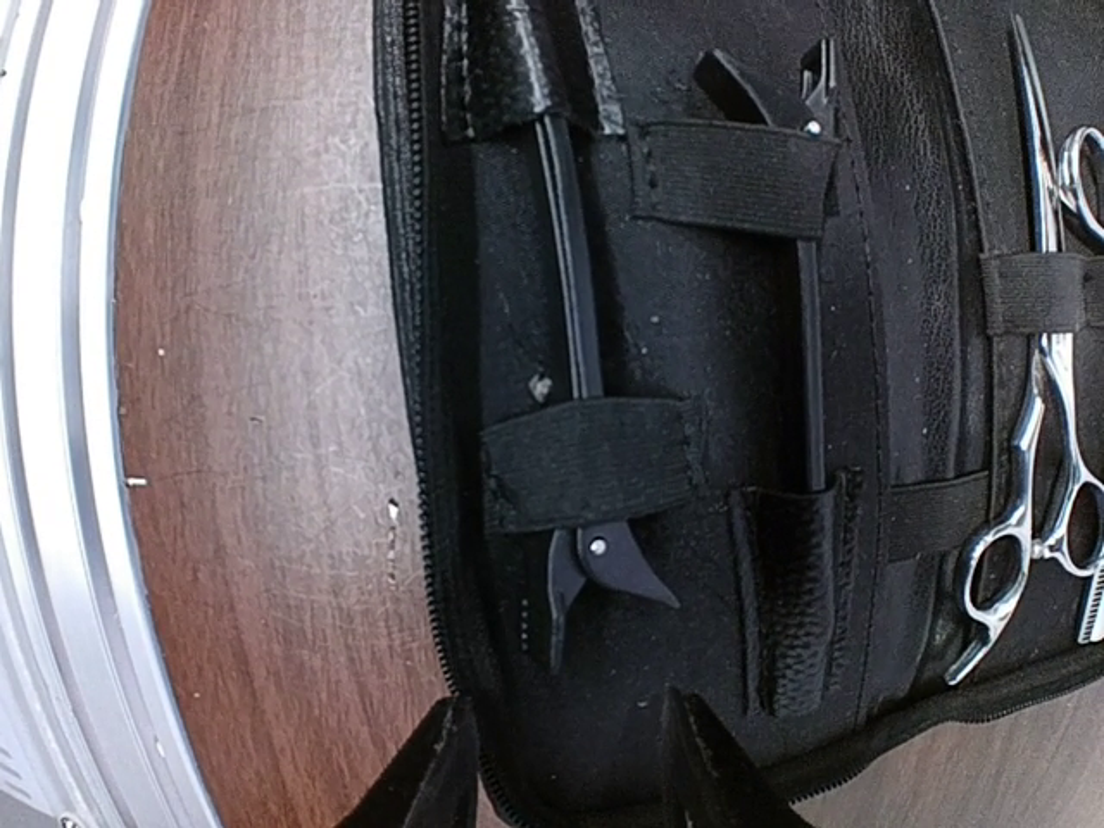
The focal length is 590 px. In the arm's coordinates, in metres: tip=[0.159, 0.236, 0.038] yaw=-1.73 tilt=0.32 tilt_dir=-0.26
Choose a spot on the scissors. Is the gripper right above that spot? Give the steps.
Scissors: pixel (1047, 173)
Spot straight below the gripper: (566, 659)
Error right in the image: about 0.114 m
Error up in the image: about 0.107 m
Image right, in the arm's axes = (cos(yaw), sin(yaw)) = (cos(-1.73), sin(-1.73)) = (-0.159, -0.987)
Image up, in the arm's axes = (-sin(yaw), cos(yaw)) = (0.987, -0.159)
Move = error right * image right + error up * image up = 0.114 * (-0.159, -0.987) + 0.107 * (0.987, -0.159) = (0.087, -0.130) m
Goal = tip + move = (0.159, 0.236) + (0.087, -0.130) = (0.246, 0.106) m
Distance to move = sqrt(0.087^2 + (-0.130)^2) = 0.156 m
Lined up (within 0.02 m)? 0.156 >= 0.02, so no
